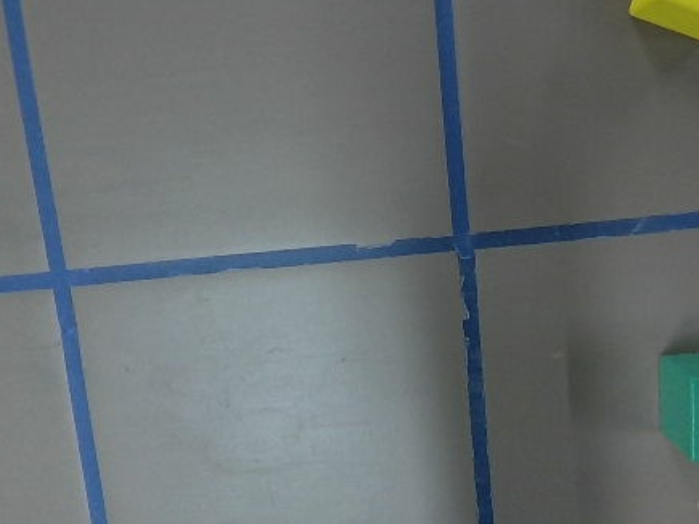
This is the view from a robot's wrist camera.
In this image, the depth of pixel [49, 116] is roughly forty-four centimetres.
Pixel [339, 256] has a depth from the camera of forty-four centimetres.
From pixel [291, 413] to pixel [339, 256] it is ten centimetres.
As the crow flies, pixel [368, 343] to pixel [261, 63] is seventeen centimetres.
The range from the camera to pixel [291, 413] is forty-six centimetres.
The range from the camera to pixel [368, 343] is forty-five centimetres.
